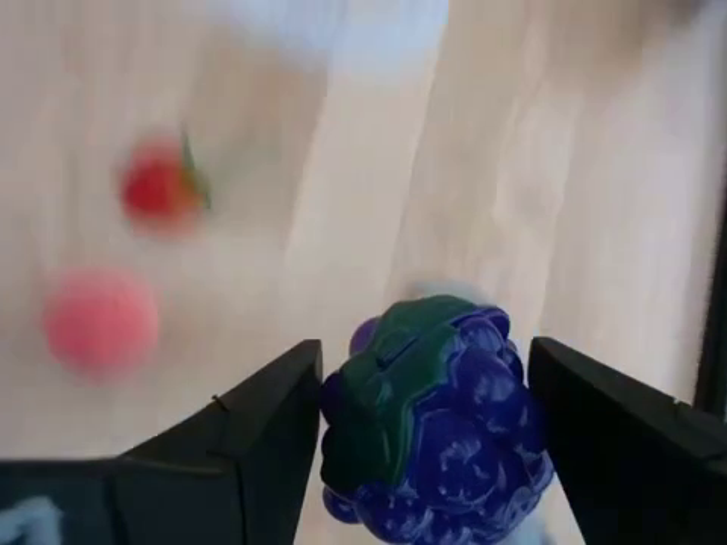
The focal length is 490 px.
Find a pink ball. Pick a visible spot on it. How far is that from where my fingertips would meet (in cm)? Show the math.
Where the fingertips would meet: pixel (425, 358), depth ≈ 10.9 cm
Pink ball: pixel (100, 320), depth ≈ 14.9 cm
Ahead = object depth - fingertip depth = 14.9 - 10.9 = 4.0 cm
Right of the fingertips ≈ -9.5 cm
Down from the fingertips ≈ -0.5 cm
Straight-line distance = √(ahead² + right² + down²) = √(4.0² + (-9.5)² + (-0.5)²) = 10.3 cm
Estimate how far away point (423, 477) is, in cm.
7.8
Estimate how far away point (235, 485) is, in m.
0.059
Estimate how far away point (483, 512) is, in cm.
8.1
